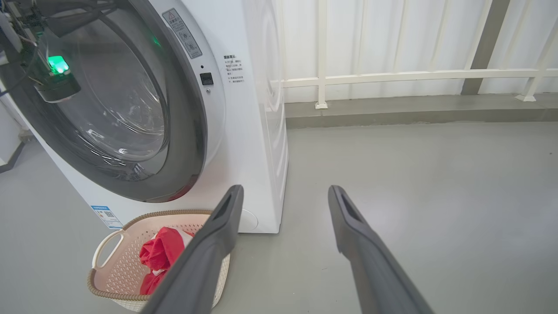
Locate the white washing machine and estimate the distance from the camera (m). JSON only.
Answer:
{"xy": [253, 108], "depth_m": 0.423}

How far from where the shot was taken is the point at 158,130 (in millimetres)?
513

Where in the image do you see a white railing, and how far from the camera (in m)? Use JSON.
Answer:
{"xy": [392, 78], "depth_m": 1.201}

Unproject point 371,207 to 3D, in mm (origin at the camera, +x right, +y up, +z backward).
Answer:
(320, -114, -732)

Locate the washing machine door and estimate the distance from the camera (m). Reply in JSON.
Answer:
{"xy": [192, 131], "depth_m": 0.377}

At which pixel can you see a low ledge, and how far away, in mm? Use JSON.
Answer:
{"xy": [414, 113], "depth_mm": 1155}

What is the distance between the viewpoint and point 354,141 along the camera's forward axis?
1.105 metres

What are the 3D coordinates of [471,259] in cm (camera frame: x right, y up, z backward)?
(51.3, -22.6, -54.3)

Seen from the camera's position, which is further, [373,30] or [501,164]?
[373,30]

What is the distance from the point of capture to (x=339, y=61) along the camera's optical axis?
4.064 feet

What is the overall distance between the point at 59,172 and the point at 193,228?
1.142 m

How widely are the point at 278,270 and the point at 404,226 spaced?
40.6 centimetres

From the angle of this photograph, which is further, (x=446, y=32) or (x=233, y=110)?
(x=446, y=32)

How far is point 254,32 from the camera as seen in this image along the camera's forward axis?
15.34 inches

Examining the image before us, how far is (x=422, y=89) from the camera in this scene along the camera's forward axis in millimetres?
1315

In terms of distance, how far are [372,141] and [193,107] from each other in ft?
3.145

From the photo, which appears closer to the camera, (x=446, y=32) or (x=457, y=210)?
(x=457, y=210)

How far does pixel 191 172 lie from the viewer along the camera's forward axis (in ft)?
1.432

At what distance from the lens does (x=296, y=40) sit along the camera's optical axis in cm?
119.9

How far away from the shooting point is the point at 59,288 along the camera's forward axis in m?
0.604

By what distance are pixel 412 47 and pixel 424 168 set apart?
731mm
